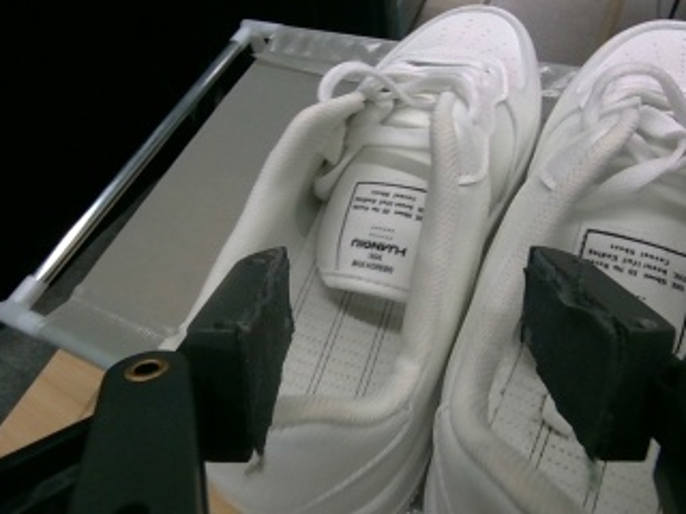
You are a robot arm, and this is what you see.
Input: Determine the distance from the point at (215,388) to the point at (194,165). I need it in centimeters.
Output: 26.3
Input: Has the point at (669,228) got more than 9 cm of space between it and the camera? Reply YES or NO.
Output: YES
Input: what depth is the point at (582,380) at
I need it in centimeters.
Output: 7.6
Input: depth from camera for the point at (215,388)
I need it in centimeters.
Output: 7.2
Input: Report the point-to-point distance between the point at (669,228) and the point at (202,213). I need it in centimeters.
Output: 23.9
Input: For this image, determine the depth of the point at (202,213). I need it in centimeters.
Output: 28.8
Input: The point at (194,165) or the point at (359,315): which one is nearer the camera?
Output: point at (359,315)
